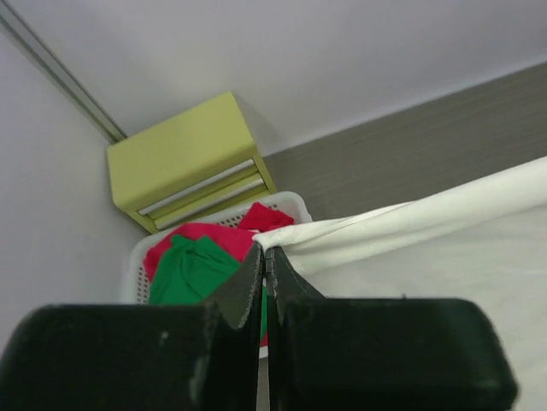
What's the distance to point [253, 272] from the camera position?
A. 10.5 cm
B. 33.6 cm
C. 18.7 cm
A.
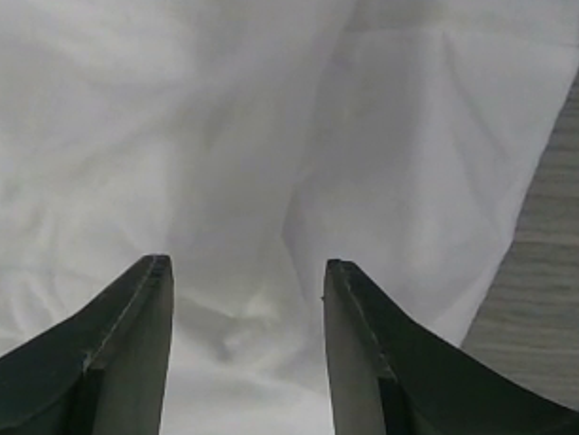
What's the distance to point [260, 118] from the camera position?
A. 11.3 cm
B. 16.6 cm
B.
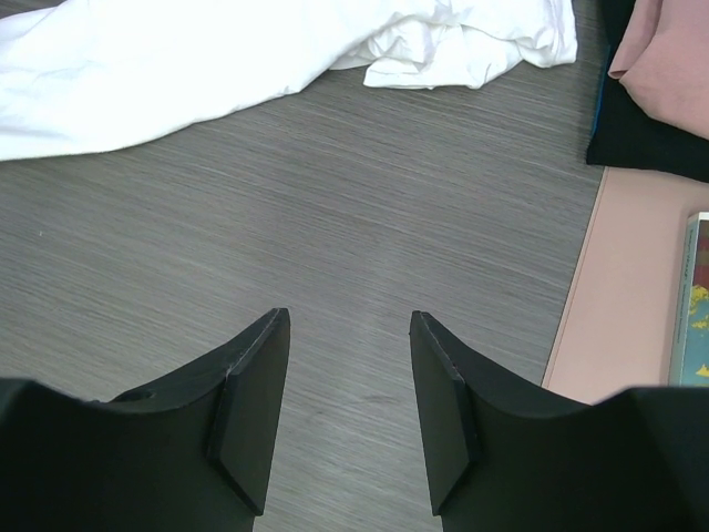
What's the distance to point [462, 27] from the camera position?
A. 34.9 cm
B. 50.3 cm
A.
